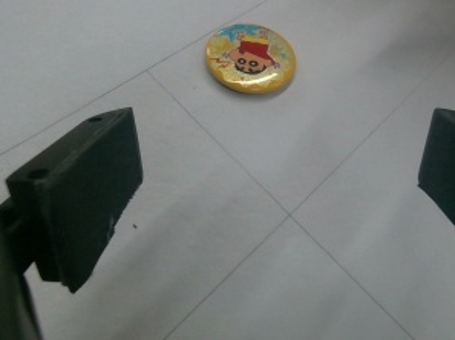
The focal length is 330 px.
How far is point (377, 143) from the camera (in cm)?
15.4
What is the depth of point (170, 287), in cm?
11.6
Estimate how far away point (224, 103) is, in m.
0.152
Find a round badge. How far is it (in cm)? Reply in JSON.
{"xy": [250, 55], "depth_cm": 15.7}
